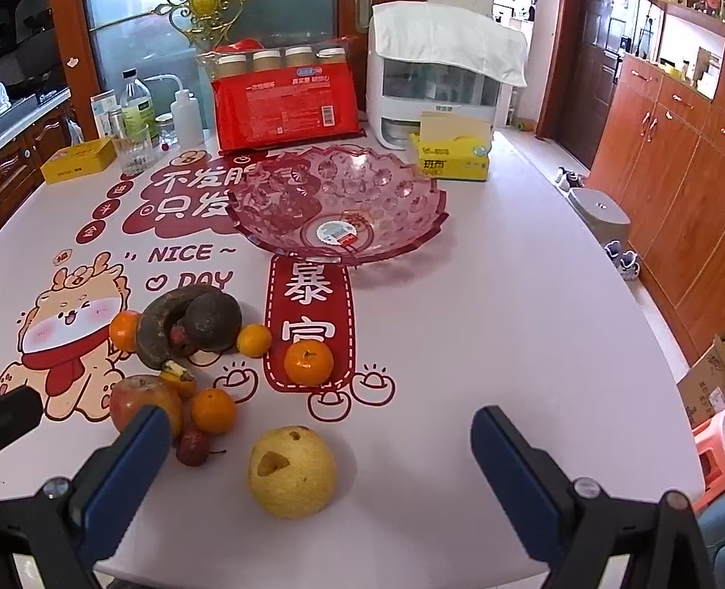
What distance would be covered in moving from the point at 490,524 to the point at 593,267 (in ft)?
1.37

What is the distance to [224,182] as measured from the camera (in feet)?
1.96

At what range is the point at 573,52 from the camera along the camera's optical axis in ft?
7.61

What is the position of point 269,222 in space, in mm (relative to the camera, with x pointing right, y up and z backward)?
(-122, 97, -479)

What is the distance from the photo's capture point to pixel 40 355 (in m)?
0.33

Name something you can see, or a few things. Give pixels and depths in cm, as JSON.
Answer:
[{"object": "pear", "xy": [292, 471], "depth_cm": 23.3}, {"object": "pink bowl", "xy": [338, 205], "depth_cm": 54.6}]

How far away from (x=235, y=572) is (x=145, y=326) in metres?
0.24

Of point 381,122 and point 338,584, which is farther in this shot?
point 381,122

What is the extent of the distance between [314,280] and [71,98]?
84.7 centimetres

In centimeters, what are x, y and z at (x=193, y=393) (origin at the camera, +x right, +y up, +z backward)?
(-15.2, -9.1, -30.5)

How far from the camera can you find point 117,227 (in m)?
0.50

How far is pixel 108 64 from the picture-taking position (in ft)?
2.06

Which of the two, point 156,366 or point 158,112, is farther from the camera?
point 158,112

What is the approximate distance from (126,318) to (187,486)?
18.8 cm

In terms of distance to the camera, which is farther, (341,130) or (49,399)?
(341,130)

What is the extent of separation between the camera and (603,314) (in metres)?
0.43

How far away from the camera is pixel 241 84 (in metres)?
0.59

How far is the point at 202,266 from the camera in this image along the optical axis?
44.9 centimetres
